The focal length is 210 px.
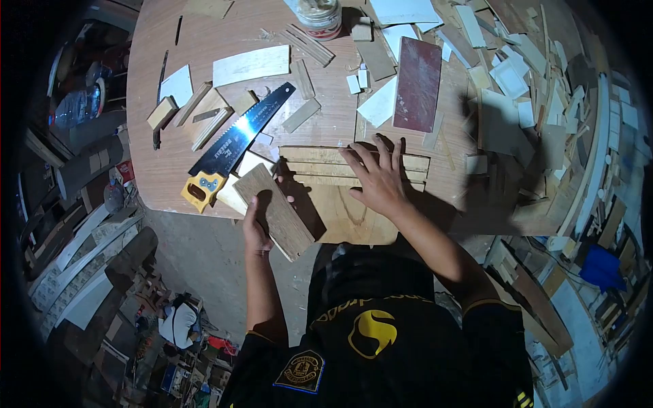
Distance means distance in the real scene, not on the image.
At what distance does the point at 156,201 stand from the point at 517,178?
1.224m

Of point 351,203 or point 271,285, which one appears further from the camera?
point 351,203

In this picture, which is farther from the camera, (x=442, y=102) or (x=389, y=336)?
(x=442, y=102)

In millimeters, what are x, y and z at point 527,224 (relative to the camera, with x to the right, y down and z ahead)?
(730, 51, 558)

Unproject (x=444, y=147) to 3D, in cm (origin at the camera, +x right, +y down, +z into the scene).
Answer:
(26.1, -15.4, 44.7)

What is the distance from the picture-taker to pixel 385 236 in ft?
1.877

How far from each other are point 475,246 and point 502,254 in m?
0.333

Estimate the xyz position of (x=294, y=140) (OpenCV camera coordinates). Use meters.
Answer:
(-0.100, -0.162, 0.454)

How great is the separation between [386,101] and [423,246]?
0.311 metres

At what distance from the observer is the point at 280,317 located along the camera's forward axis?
1.327 feet

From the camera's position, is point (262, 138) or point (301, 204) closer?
point (262, 138)

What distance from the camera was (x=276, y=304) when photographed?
1.341 ft

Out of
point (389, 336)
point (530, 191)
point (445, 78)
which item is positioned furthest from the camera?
point (530, 191)

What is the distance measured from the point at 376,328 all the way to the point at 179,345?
2.620 m

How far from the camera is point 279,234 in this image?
1.447 feet

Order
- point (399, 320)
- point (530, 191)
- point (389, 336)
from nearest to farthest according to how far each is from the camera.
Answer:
1. point (389, 336)
2. point (530, 191)
3. point (399, 320)

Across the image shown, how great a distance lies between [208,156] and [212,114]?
0.363ft

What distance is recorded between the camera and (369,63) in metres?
0.357

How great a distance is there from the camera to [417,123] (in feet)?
1.320

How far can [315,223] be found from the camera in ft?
1.807

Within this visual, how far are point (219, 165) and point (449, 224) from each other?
2.118 ft

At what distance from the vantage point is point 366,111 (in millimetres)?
414

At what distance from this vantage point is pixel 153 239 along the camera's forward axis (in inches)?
65.64
